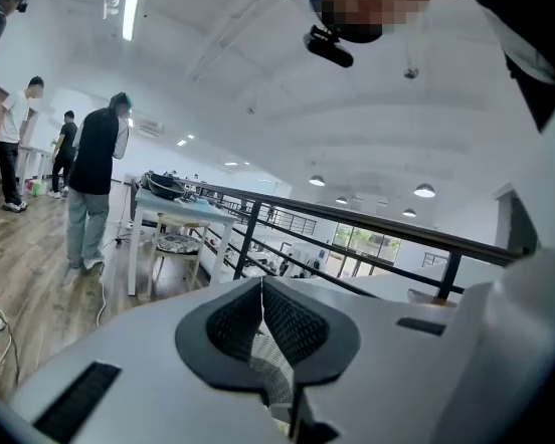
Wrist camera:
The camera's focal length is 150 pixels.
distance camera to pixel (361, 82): 2.01 m
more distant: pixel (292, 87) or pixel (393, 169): pixel (393, 169)
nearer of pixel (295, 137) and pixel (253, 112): pixel (253, 112)
